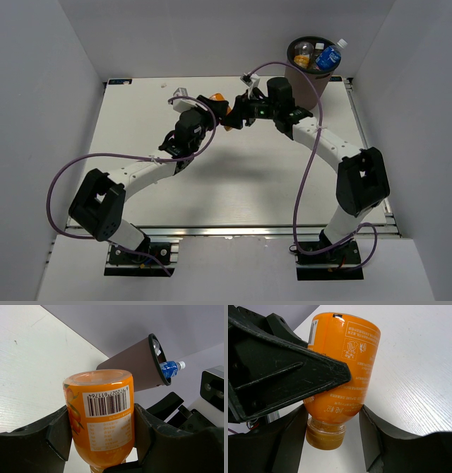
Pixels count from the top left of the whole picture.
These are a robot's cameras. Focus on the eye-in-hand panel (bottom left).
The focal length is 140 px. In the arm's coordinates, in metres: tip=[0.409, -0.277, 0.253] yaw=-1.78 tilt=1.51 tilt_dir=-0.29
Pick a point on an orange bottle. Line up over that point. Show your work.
Orange bottle: at (101, 386)
Where the gripper would land: (6, 436)
Gap right in the picture ~ -0.045 m, after correcting for the viewing angle (in raw pixels, the point is right of the landing spot)
Gap up in the picture ~ -0.013 m, after correcting for the viewing angle (in raw pixels, the point is above the landing spot)
Picture right, in the arm's axes = (cos(yaw), sin(yaw)) = (cos(-1.78), sin(-1.78)) = (-0.208, -0.978)
Picture up, in the arm's axes = (-sin(yaw), cos(yaw)) = (0.978, -0.208)
Move = gap right * picture right + gap up * picture up = -0.045 * (-0.208, -0.978) + (-0.013) * (0.978, -0.208) = (-0.003, 0.047) m
Goal = tip + move = (0.409, -0.277) + (-0.003, 0.047) = (0.406, -0.230) m
Length of the move = sqrt((-0.003)**2 + 0.047**2) = 0.047 m
Already lined up (within 0.02 m)? 0.047 >= 0.02, so no
